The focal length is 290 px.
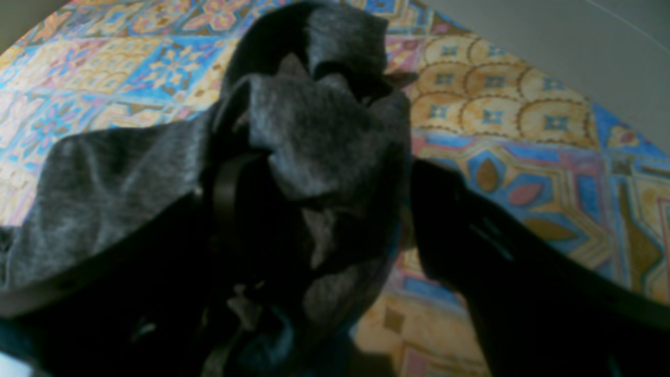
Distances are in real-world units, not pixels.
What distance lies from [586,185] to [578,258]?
0.120 ft

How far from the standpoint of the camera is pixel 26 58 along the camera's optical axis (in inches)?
14.68

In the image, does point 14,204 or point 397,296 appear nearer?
point 397,296

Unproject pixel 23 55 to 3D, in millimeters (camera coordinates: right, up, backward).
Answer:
(-424, 181, -382)

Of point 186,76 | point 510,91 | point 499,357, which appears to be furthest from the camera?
point 186,76

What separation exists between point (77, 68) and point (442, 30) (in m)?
0.383

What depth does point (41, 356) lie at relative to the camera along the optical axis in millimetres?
44

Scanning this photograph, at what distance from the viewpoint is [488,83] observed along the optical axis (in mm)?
172

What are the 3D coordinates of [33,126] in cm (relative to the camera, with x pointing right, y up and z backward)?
(-29.3, 6.0, -27.4)

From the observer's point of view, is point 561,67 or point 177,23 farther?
point 177,23

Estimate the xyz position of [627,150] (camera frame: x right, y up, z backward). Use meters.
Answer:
(0.137, 0.018, -0.132)

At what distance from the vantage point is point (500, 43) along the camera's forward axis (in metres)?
0.188

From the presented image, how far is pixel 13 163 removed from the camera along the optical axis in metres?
0.249

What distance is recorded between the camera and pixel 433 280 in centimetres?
11.7

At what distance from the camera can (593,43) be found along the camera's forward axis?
0.562 ft

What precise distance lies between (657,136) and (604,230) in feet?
0.200

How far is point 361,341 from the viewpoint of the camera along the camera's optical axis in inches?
4.34

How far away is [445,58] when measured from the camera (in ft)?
0.632

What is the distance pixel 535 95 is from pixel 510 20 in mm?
77

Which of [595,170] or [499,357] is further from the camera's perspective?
[595,170]

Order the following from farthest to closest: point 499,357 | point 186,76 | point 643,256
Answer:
point 186,76
point 643,256
point 499,357

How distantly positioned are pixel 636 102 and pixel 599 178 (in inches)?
2.20
